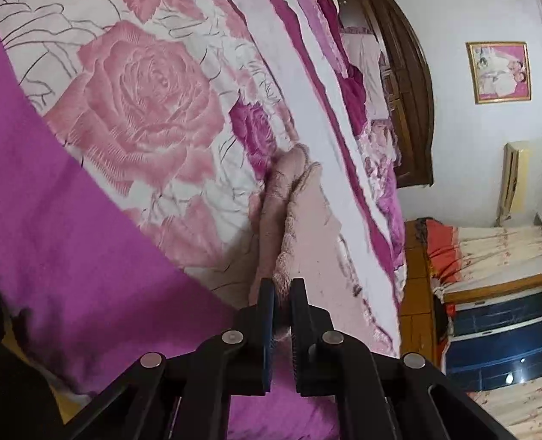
- point [343, 38] to point [215, 67] straight line (mm): 1750
- depth offset point [386, 104] relative to point [205, 77] (mm): 1531
- distance from camera to point [84, 284] (mm): 94
- spatial distance point [84, 284] to point [205, 77] (mm): 159
- depth at point [233, 172] (mm): 190
- camera proximity point [215, 67] vs point [78, 295]: point [78, 295]
- point [343, 38] depth estimate (mm): 1428
